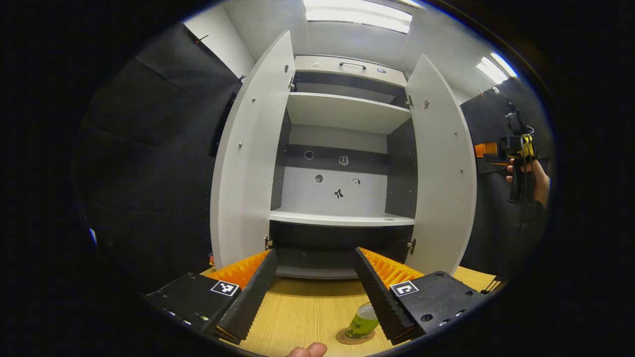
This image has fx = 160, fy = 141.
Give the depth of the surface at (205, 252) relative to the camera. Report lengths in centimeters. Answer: 73.9
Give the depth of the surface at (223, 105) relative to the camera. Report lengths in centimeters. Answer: 99.1
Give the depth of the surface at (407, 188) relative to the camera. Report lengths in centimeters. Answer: 53.3
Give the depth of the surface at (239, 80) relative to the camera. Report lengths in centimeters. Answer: 113.4
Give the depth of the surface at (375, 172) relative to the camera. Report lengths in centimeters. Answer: 71.7
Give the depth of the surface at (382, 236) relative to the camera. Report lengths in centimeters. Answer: 66.6
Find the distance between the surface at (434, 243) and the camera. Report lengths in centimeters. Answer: 32.3
